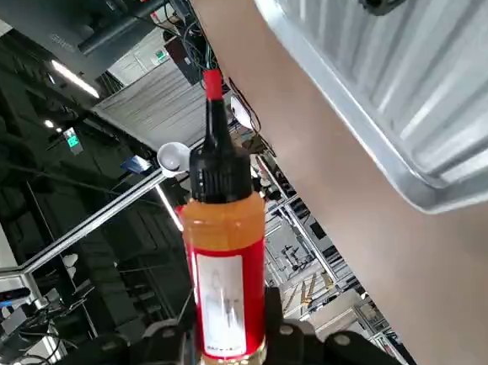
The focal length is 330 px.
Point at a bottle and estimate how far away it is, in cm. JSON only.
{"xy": [223, 215], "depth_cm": 10.6}
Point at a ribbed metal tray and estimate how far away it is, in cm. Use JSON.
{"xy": [421, 79], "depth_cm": 13.8}
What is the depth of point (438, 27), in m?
0.112
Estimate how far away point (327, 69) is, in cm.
22.2
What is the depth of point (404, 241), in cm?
32.6
